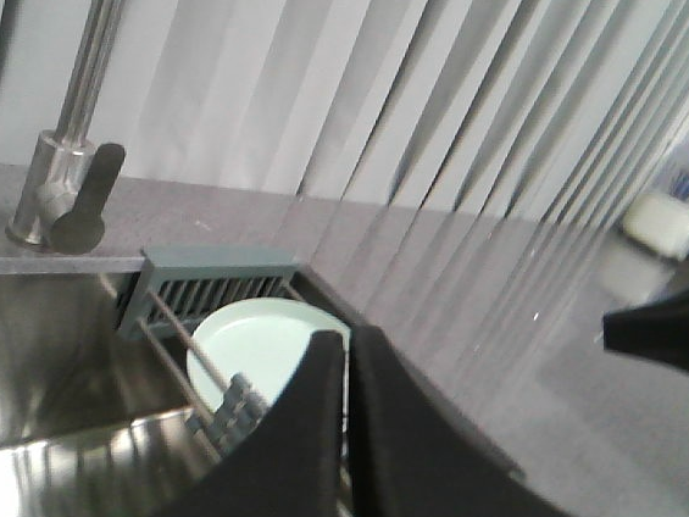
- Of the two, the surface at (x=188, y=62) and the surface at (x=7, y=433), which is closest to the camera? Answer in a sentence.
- I'd say the surface at (x=7, y=433).
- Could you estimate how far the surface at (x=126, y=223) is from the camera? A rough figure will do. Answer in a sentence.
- The depth is 612 mm.
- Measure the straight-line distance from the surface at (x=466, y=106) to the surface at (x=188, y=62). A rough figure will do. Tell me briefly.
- Around 540 mm, point to point.
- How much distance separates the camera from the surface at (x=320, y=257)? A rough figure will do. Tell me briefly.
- Around 757 mm.
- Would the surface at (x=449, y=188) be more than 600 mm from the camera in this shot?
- yes
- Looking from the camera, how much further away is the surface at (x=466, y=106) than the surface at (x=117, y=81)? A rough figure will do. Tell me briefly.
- Around 422 mm, I think.
